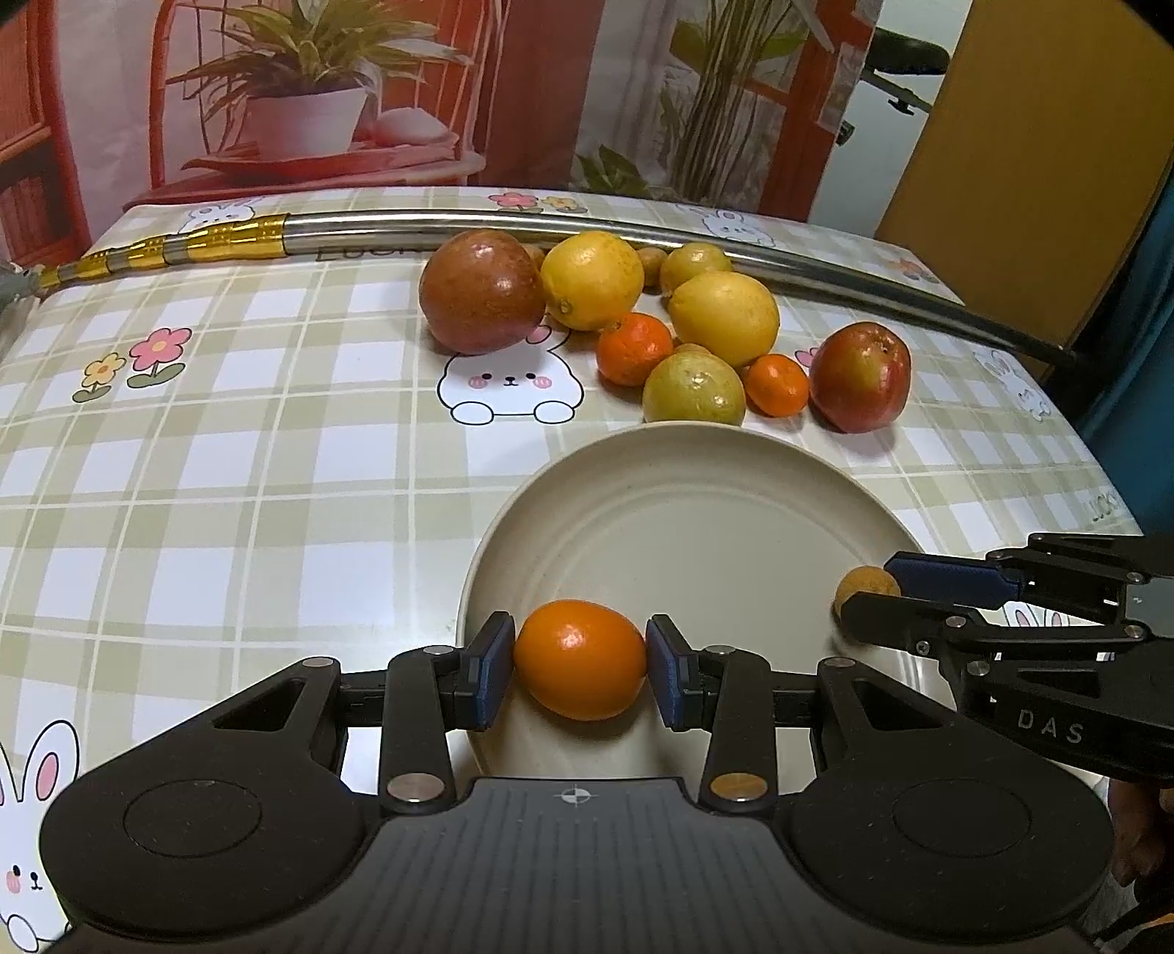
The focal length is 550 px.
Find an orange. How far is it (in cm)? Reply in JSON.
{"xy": [577, 654], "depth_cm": 13.5}
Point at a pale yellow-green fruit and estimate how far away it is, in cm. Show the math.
Location: (690, 385)
Edges: (644, 385), (743, 389)
Size in the image = √((743 - 644)² + (389 - 385)²) = 99 px
Real size ≈ 4.5 cm
Depth = focal length × real size / size in the image = 550 × 4.5 / 99 = 25.0 cm
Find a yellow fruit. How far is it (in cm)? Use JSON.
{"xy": [727, 312], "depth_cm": 26.8}
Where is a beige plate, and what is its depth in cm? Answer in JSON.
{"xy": [719, 528], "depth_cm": 22.2}
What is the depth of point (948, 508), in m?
0.270
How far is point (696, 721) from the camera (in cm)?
10.3
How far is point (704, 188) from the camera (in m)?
0.671
